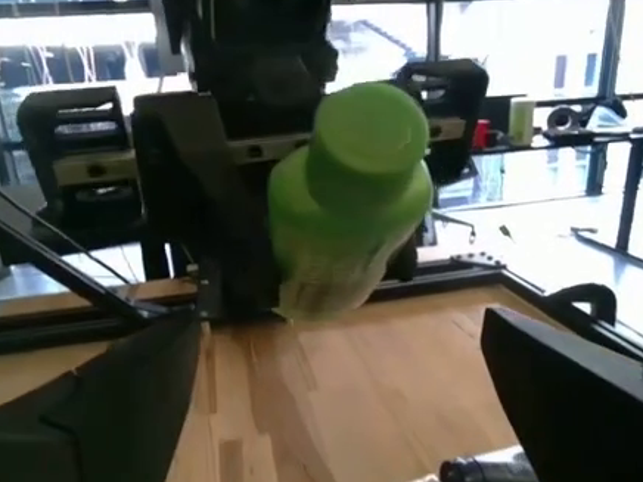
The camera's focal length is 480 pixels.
**Estimate the distance between the camera and pixel (x=193, y=154). (Unit: centimeters) Format: JSON**
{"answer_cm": 15.8}

**By what amount is pixel (x=415, y=392) deeper than pixel (x=288, y=143) (centimeters)? Format: JSON**
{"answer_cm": 26.0}

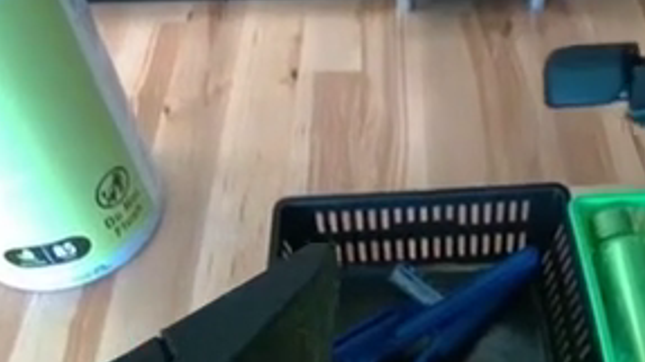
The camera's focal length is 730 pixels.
**Estimate the distance between the camera and pixel (x=634, y=93). (Unit: centimeters) Format: JSON**
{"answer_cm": 30.5}

**By what amount is pixel (x=68, y=214) deeper than pixel (x=580, y=61) (centimeters)? Format: JSON**
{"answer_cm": 8.7}

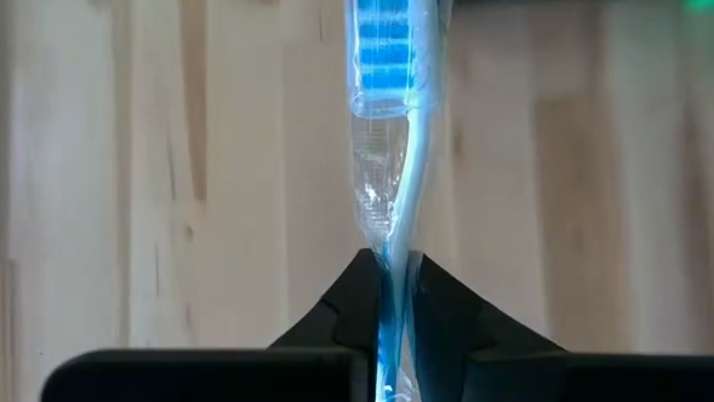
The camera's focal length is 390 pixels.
**Estimate the distance between the camera and pixel (x=244, y=328). (Unit: centimeters) Format: JSON**
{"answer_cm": 20.6}

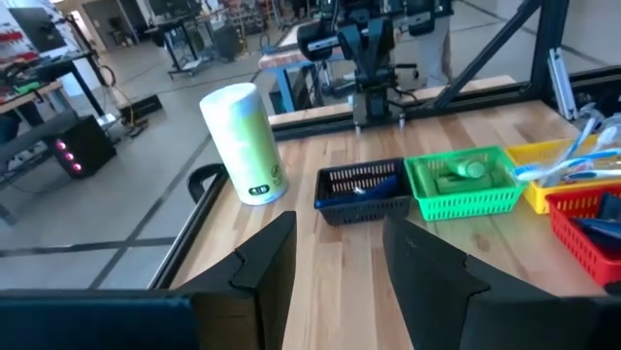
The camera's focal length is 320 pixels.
**Estimate the distance between the camera and pixel (x=541, y=287). (Unit: centimeters) Format: JSON**
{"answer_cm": 37.1}

